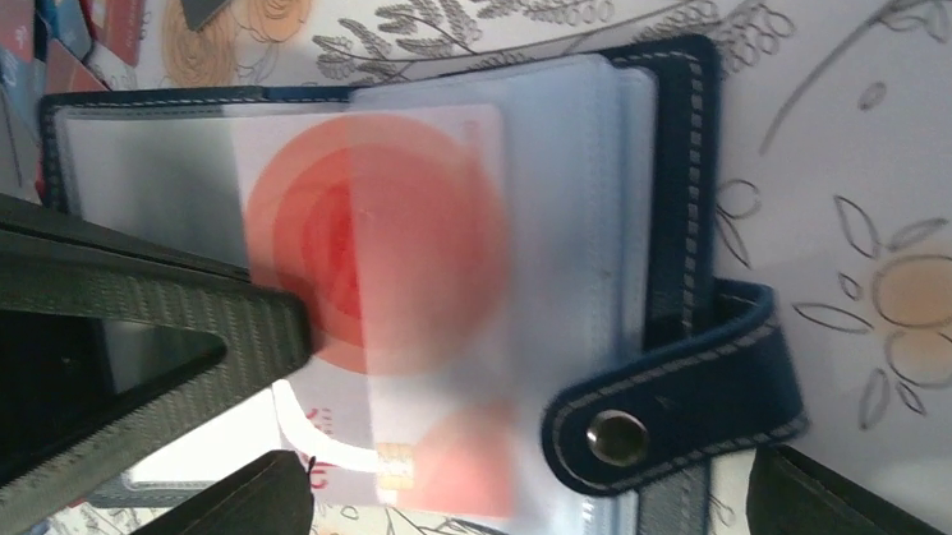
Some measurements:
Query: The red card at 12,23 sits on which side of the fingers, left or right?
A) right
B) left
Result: B)
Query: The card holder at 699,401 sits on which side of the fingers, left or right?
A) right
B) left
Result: A)
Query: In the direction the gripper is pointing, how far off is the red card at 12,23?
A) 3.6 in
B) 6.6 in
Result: B)
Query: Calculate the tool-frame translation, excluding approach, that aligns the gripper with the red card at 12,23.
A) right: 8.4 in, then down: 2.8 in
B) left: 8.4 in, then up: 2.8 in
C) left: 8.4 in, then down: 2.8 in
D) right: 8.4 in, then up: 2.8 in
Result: B)
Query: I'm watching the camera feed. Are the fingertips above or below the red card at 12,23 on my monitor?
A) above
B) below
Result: B)
